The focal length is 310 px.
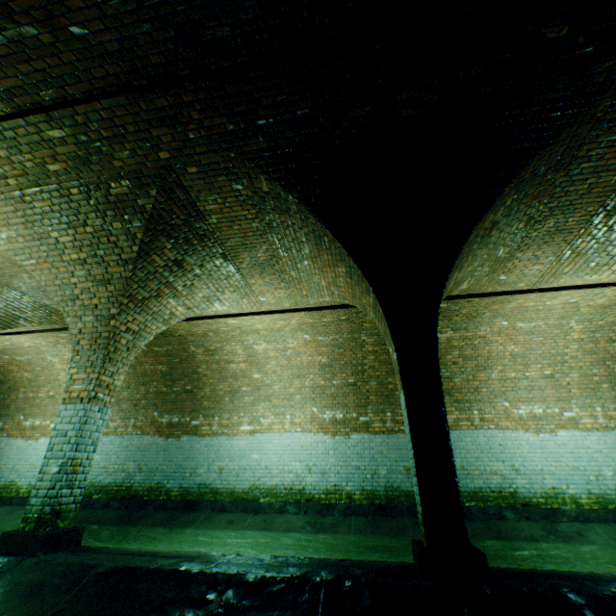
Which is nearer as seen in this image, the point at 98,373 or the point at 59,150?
the point at 59,150

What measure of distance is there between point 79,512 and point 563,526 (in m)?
11.8

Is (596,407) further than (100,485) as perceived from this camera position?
No

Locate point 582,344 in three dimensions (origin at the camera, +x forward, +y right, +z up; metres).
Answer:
(7.69, 6.86, -0.90)

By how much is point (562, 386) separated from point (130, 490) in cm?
1199

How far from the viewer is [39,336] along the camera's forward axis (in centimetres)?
872

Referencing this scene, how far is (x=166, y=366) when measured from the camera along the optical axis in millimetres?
9555

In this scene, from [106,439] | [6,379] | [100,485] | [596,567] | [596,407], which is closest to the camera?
[596,567]

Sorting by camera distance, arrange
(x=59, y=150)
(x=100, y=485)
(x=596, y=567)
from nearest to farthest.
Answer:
(x=59, y=150), (x=596, y=567), (x=100, y=485)

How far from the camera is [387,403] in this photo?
8469 mm

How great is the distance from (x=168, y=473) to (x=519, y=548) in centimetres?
849

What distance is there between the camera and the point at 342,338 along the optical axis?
8.41 metres

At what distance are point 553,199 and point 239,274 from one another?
17.2ft

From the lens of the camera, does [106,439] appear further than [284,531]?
Yes

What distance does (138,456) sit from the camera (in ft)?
30.0

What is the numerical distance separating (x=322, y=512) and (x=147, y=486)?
16.5ft

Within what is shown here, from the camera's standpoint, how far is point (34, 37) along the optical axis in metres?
2.63

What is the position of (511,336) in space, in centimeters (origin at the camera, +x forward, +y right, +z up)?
(784, 518, -72)

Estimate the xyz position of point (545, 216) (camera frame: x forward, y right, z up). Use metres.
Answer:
(4.69, 3.61, 1.40)

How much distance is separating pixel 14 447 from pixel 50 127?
11.4 m

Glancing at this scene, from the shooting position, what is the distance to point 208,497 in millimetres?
8297

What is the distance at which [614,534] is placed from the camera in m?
6.17

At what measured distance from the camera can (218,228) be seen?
497 centimetres
